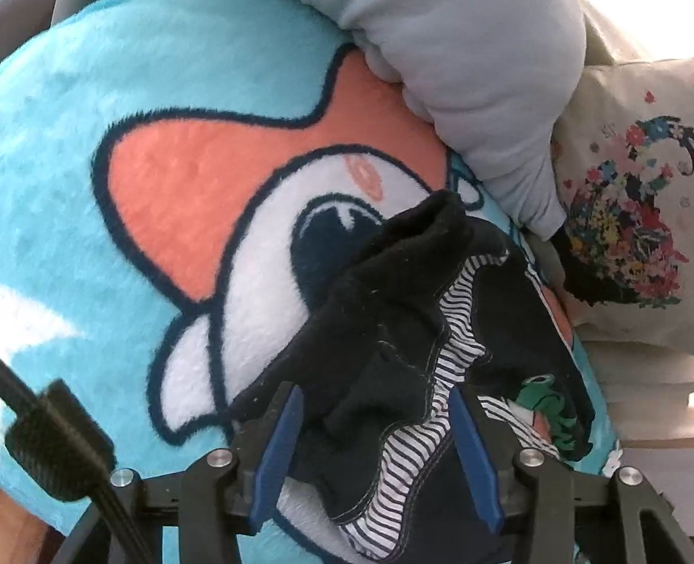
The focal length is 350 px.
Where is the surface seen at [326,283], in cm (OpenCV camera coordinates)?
(-1.1, 0.1, 19.4)

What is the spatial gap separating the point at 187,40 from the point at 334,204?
0.14m

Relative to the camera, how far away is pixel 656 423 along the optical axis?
0.46 meters

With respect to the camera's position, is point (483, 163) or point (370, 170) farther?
point (483, 163)

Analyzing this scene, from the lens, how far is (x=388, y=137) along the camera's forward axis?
24.8 centimetres

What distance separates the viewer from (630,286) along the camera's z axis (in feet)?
0.82

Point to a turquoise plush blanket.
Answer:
(68, 156)

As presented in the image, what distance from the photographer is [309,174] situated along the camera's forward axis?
200mm

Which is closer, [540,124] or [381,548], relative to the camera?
[381,548]

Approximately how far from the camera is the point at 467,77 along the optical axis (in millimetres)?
197

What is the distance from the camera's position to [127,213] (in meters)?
0.13

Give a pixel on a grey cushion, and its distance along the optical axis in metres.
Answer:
(436, 43), 0.183 metres

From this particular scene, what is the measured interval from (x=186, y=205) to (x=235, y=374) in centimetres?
8.3

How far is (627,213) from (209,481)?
0.32 metres

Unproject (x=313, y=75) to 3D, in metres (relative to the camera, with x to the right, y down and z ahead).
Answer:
(-0.026, -0.146, 0.214)

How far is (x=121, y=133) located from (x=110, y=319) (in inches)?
3.50

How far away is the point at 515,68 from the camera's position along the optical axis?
17.8 centimetres

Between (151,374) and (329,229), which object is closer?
(151,374)

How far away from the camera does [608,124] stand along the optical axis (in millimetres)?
196
